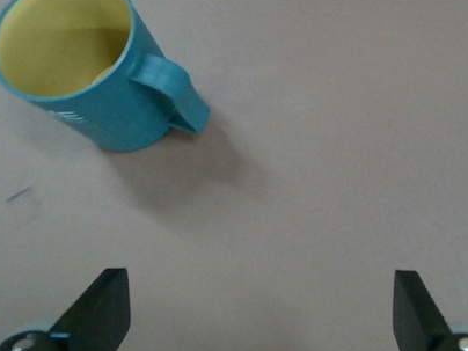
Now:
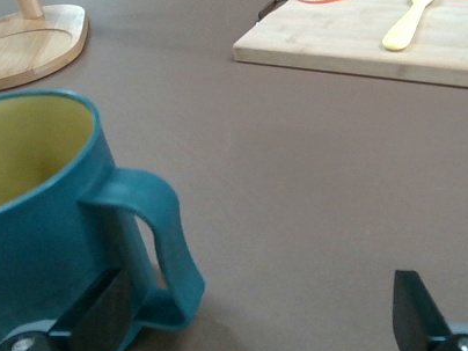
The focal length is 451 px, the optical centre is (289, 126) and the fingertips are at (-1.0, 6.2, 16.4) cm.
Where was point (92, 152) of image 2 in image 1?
[132, 46]
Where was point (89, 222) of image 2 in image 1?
[134, 87]
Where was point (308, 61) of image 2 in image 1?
out of view
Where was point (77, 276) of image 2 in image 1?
[130, 111]
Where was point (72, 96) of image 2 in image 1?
out of view
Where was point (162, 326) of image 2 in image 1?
[183, 128]
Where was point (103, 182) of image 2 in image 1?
[140, 65]
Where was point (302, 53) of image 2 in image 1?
out of view
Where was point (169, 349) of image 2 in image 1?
[189, 140]
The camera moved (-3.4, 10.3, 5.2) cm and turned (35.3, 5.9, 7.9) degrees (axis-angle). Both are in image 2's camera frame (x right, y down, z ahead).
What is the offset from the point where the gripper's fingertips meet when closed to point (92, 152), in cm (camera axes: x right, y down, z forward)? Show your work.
Match in image 1: (132, 46)
Lens distortion: small
Without the rotation = (132, 46) rotated by (-35.3, -5.9, -7.9) degrees = (67, 373)
Parallax in y = 373 - 152 = 221 px
Pixels from centre = 373 - 126 = 247 px
Depth = (focal length * move down - pixels from centre * move ahead) / parallax = (451 * 10.3 - 247 * 5.2) / 221 = (4645.3 - 1284.4) / 221 = 3360.9 / 221 = 15.2 cm
Right of the camera = (x - centre x) * depth / focal length = (92 - 289) * 15.2 / 451 = -6.6 cm
Down from the camera = (y - centre y) * depth / focal length = (152 - 126) * 15.2 / 451 = 0.9 cm
Offset = (right, down, depth) - fingertips = (-6.6, 0.9, 15.2) - (-1.0, 6.2, 16.4) = (-5.6, -5.3, -1.2) cm
Between the fingers? no
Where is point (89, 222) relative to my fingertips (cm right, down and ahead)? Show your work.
Match in image 1: (134, 87)
Lens distortion: small
Without the rotation = (134, 87) rotated by (-35.3, -5.9, -7.9) degrees = (63, 429)
Parallax in y = 429 - 222 = 207 px
Pixels from centre = 429 - 126 = 303 px
Depth = (focal length * move down - pixels from centre * move ahead) / parallax = (451 * 10.3 - 303 * 5.2) / 207 = (4645.3 - 1575.6) / 207 = 3069.7 / 207 = 14.8 cm
Right of the camera = (x - centre x) * depth / focal length = (89 - 289) * 14.8 / 451 = -6.6 cm
Down from the camera = (y - centre y) * depth / focal length = (222 - 126) * 14.8 / 451 = 3.2 cm
Offset = (right, down, depth) - fingertips = (-6.6, 3.2, 14.8) - (-1.0, 6.2, 16.4) = (-5.6, -3.0, -1.6) cm
Between the fingers? no
